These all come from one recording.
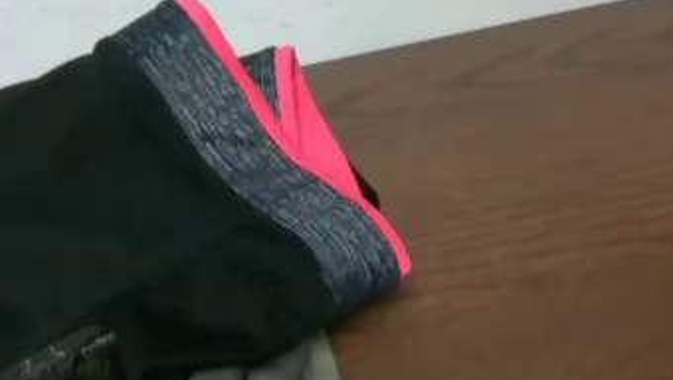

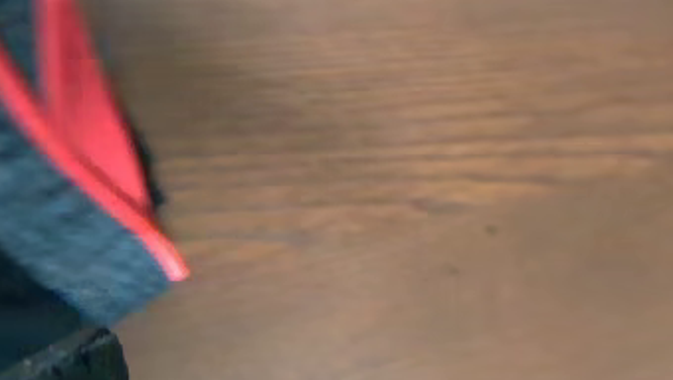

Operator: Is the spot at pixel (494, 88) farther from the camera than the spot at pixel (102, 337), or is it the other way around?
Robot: The spot at pixel (494, 88).
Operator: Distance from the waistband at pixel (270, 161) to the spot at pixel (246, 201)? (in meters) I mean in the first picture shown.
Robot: 0.029 m.
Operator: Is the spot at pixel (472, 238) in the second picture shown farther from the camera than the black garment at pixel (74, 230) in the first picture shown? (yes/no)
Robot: Yes.
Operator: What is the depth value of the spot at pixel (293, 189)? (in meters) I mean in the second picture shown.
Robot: 0.390 m.
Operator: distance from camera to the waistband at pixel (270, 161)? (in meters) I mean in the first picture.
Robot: 0.309 m.
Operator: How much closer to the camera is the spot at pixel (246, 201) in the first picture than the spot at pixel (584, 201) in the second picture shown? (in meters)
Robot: 0.142 m.
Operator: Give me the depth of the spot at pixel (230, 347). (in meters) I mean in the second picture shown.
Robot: 0.357 m.
